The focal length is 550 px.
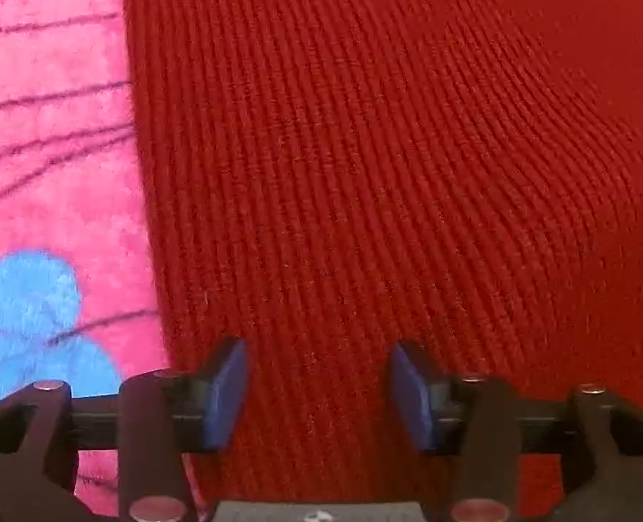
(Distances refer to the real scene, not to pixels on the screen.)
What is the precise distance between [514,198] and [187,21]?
0.15 metres

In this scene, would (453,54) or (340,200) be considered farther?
(453,54)

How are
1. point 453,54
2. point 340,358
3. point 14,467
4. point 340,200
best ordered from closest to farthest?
point 14,467
point 340,358
point 340,200
point 453,54

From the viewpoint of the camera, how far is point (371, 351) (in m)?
0.15

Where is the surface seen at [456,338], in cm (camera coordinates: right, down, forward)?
(3.9, 2.2, 15.3)

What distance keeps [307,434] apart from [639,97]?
0.677 feet

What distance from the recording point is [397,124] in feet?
0.61

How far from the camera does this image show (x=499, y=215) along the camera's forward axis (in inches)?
6.84

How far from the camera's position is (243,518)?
6.3 cm

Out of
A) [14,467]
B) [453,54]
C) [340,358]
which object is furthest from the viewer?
[453,54]

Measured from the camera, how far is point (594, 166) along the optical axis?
0.622 ft

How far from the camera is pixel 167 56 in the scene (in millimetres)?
202

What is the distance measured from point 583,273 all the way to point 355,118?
96mm

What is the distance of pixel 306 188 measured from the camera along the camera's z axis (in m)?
0.17

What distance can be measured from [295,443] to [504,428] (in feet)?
0.25

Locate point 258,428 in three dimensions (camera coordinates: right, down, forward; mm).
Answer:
(-17, 46, 144)

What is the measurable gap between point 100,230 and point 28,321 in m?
0.04

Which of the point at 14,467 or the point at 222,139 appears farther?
the point at 222,139

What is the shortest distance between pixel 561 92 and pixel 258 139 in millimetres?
129

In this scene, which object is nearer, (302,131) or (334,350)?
(334,350)

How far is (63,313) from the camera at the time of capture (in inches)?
6.86

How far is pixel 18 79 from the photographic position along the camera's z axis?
8.02 inches

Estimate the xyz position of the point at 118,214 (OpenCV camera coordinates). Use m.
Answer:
(-0.074, -0.016, 0.189)
